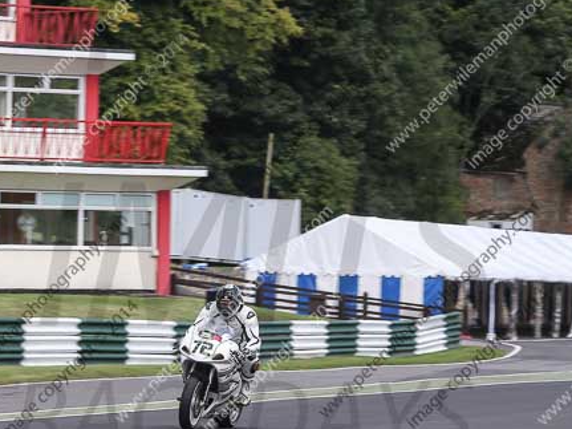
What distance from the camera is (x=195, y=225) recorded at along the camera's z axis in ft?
165

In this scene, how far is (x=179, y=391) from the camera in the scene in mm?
23911

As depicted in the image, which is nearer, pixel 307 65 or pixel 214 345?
pixel 214 345

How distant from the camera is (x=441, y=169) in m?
65.6

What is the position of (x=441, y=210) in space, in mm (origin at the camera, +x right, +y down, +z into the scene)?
(6260, -161, 65716)

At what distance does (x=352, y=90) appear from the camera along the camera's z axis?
197 ft

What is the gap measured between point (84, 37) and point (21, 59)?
2.84 m

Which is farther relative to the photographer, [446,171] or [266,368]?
[446,171]

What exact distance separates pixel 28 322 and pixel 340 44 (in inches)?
1280

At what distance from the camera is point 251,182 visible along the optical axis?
58.7m

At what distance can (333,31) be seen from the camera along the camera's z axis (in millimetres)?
59262

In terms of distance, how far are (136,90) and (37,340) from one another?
19399mm

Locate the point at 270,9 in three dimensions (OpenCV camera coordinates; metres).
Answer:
(-0.51, -6.53, 51.83)

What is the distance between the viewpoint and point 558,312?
5548 centimetres

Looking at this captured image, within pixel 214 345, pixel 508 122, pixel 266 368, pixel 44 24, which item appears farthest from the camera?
pixel 508 122

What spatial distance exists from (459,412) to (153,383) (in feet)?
20.0

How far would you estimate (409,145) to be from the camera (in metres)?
64.5

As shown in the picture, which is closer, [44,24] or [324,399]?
[324,399]

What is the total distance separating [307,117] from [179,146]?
37.2 ft

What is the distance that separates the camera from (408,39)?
65102mm

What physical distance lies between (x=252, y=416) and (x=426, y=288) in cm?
3242

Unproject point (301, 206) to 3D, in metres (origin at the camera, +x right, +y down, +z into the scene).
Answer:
(0.56, -0.28, 56.94)

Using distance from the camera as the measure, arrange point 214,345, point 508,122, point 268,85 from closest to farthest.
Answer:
point 214,345, point 268,85, point 508,122
